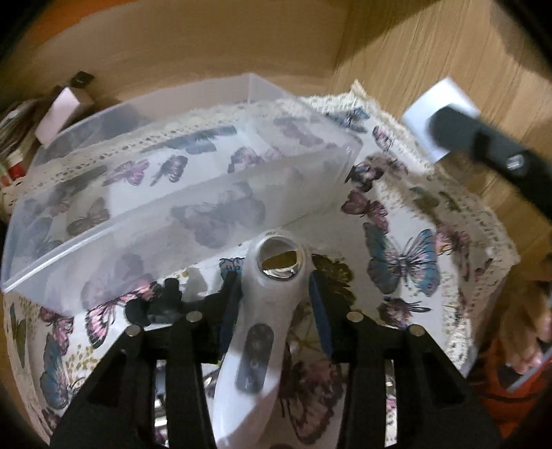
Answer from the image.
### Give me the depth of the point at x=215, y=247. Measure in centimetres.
14.1 cm.

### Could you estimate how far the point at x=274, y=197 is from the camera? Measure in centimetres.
13.0 cm.

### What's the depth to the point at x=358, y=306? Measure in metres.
0.143 m.

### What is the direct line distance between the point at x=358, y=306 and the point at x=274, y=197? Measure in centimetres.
10.2 cm.

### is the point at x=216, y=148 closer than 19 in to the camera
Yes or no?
Yes.

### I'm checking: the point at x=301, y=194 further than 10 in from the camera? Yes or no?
No.

